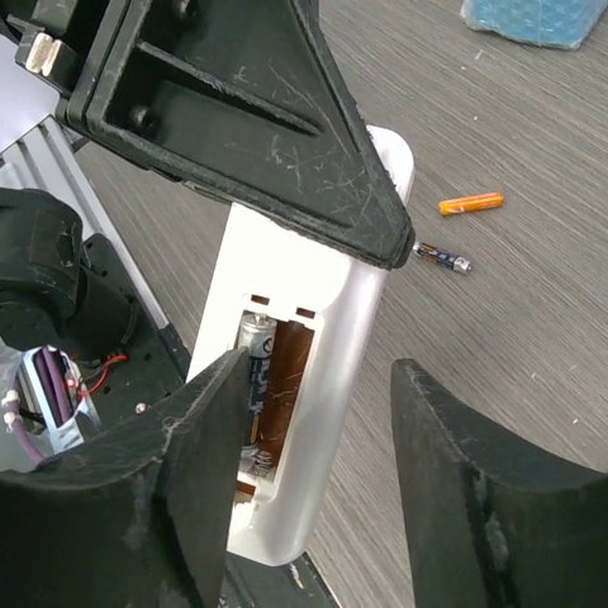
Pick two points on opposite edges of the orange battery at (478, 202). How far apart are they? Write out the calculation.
Physical span ≈ 4.2 cm
Edge pixels: (440, 208), (501, 199)
Span in pixels = √((501 - 440)² + (208 - 199)²) = 62 px
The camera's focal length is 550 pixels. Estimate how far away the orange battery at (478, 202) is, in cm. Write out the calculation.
Depth = focal length · physical span / span in pixels = 550 · 4.2 / 62 = 37.3 cm
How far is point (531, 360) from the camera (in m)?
0.34
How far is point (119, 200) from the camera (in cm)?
51.6
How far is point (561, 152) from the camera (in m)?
0.39
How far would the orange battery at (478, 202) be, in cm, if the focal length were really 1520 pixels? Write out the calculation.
Depth = focal length · physical span / span in pixels = 1520 · 4.2 / 62 = 103.0 cm
